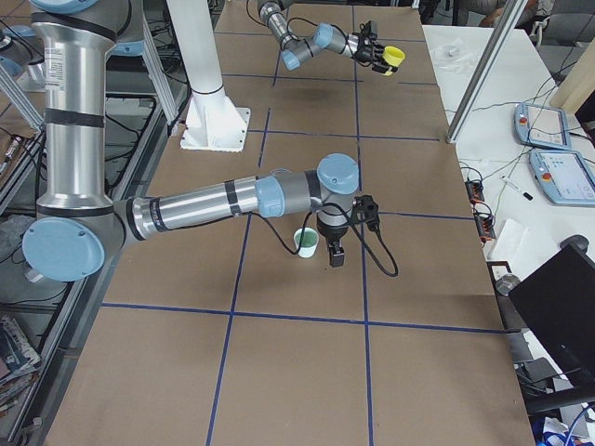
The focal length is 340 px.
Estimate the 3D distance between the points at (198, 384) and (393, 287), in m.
0.629
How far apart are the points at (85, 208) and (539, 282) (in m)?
1.028
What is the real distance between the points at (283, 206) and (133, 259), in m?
0.726
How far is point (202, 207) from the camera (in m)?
0.735
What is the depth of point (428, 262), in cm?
112.1
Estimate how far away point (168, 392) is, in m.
0.903
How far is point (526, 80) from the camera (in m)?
1.885
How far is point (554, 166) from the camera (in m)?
1.481
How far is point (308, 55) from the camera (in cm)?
131.5
